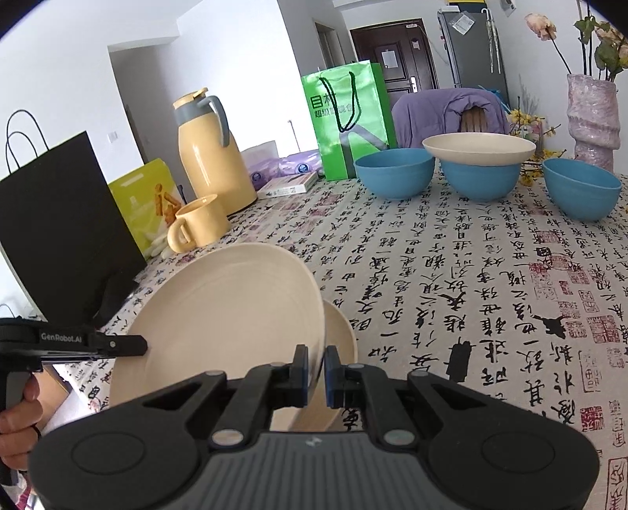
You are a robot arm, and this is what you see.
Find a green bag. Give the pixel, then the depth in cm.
349,117, 57 cm
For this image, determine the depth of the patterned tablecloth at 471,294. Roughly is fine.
~26 cm
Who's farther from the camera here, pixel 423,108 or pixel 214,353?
Pixel 423,108
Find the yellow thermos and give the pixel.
210,157
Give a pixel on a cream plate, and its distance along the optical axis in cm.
220,314, 21 cm
